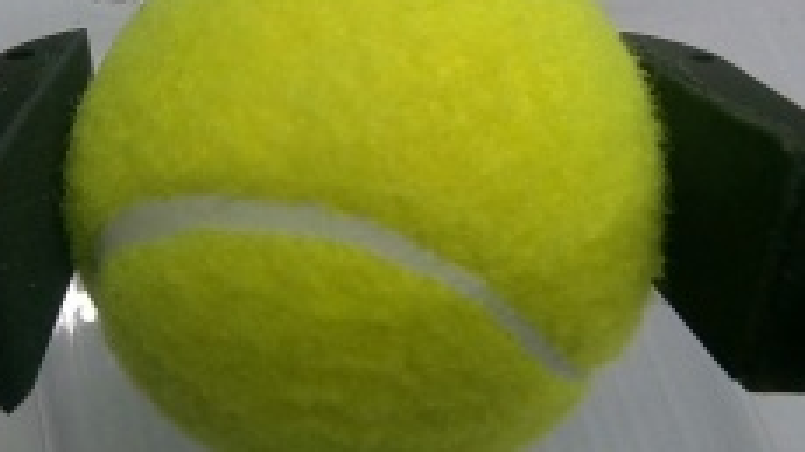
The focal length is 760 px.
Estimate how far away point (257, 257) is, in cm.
7.3
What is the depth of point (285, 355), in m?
0.07
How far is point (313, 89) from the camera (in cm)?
7.3
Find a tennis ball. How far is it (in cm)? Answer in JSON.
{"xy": [365, 166], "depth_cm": 7.0}
